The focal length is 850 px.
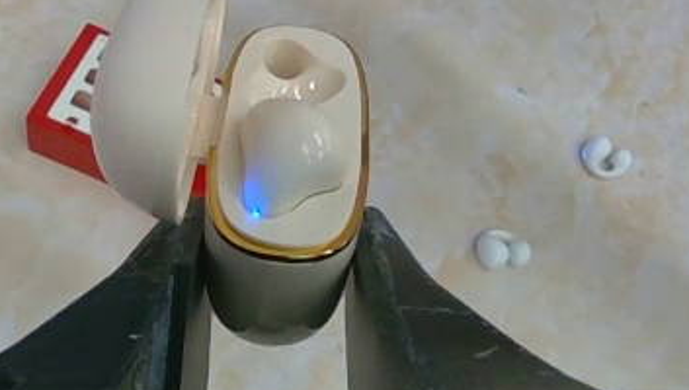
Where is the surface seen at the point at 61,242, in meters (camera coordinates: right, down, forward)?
(-0.134, 0.023, 0.393)

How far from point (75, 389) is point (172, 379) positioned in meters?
0.02

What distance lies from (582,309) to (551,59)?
0.527ft

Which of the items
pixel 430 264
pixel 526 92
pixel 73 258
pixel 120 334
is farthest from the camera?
pixel 526 92

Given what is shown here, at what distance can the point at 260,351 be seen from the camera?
0.40 m

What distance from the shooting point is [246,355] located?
1.296 feet

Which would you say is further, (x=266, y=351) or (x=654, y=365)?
(x=654, y=365)

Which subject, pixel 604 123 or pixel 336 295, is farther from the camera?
pixel 604 123

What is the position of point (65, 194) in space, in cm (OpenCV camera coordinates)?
(-13.7, 0.0, 40.4)

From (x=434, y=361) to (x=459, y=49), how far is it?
0.44 m

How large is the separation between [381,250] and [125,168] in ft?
0.13

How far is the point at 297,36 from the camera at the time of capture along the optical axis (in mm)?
127

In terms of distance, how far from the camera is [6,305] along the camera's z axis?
1.226ft

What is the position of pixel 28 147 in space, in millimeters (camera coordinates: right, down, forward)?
(-158, -24, 409)

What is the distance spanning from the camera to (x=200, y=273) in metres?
0.13

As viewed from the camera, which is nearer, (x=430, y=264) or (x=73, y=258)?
(x=73, y=258)

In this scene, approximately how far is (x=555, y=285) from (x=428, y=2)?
18.9cm

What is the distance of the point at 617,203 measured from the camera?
0.49 meters

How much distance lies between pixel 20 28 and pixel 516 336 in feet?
1.00

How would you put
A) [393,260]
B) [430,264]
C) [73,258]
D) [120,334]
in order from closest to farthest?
[120,334], [393,260], [73,258], [430,264]

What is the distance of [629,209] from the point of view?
49.2cm

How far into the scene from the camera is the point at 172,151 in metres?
0.11

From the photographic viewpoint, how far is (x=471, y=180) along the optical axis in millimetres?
472
